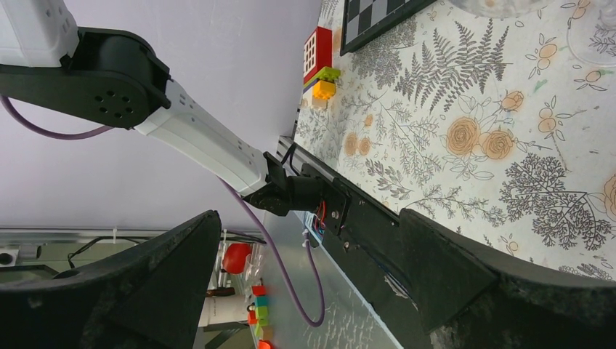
what sideways move puts the gripper in line with the chessboard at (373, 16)? right: 3.5 inches
How long is a straight line from the fingertips to the floral cloth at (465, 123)? 9.5 inches
Tool tip moves 7 inches along its heading. Still short of the chessboard afterwards? yes
